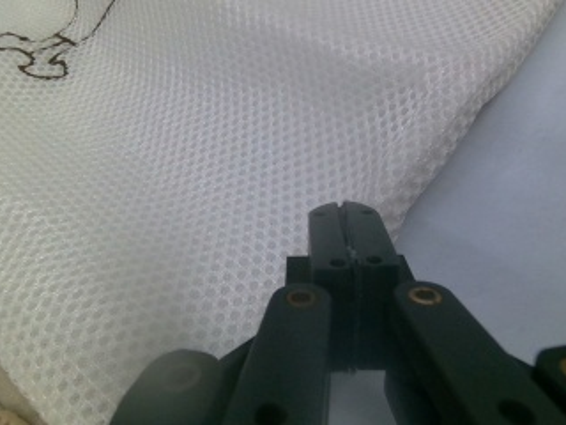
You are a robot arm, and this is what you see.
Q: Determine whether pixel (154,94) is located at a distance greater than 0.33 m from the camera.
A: no
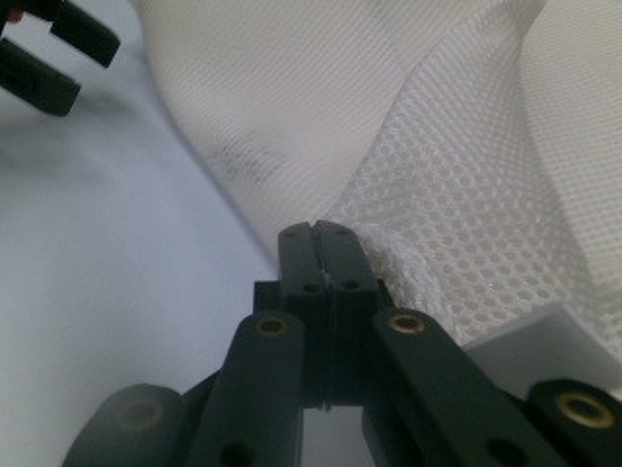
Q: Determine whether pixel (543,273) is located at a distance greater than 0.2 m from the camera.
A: no
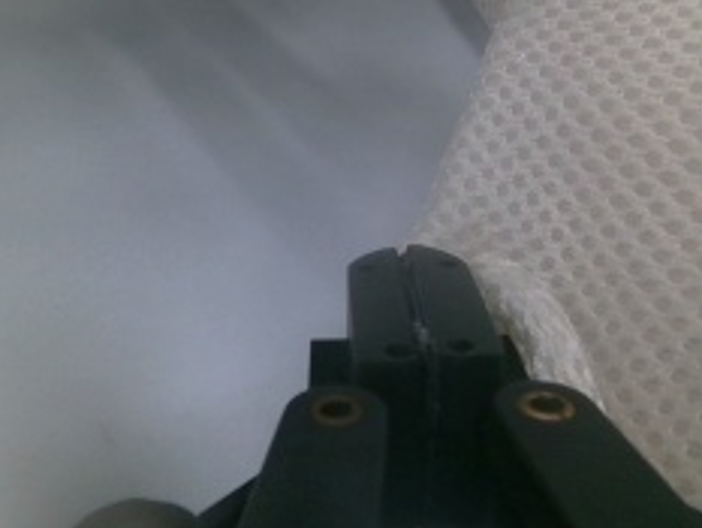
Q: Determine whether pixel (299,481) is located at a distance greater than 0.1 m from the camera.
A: no
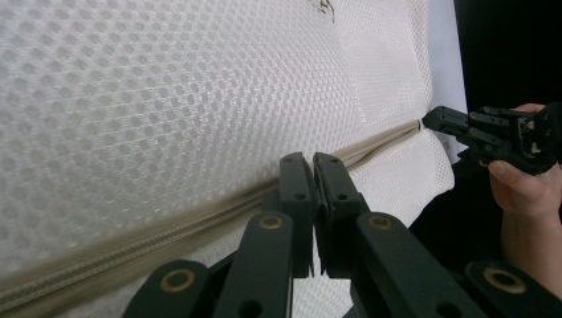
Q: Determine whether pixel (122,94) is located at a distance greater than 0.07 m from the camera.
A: yes
